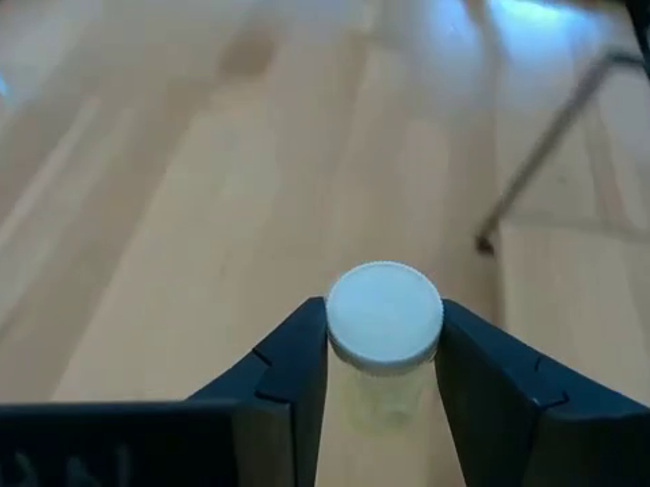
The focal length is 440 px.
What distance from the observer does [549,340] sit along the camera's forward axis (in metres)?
0.270

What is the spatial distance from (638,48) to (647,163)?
0.208 meters

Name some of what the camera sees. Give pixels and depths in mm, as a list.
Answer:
- yellowish medicine bottle [382, 325]: 94 mm

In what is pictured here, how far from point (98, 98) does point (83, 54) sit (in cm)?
6.4

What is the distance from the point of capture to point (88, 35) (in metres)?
0.447

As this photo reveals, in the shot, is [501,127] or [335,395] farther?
[501,127]

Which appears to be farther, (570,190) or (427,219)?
(570,190)

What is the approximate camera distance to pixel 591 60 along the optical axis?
50.8cm

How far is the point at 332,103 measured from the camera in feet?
1.405

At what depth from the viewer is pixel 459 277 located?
34.0cm

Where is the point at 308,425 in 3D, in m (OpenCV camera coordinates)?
(-0.003, 0.031, 0.075)

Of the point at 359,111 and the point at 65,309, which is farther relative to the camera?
the point at 359,111

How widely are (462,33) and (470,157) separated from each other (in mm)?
198

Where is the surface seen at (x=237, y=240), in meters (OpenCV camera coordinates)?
(-0.067, -0.002, 0.341)

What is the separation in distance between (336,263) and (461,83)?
262mm

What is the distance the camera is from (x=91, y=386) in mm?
278

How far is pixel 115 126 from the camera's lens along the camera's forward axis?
39.0 cm

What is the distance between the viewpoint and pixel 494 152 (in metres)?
0.414
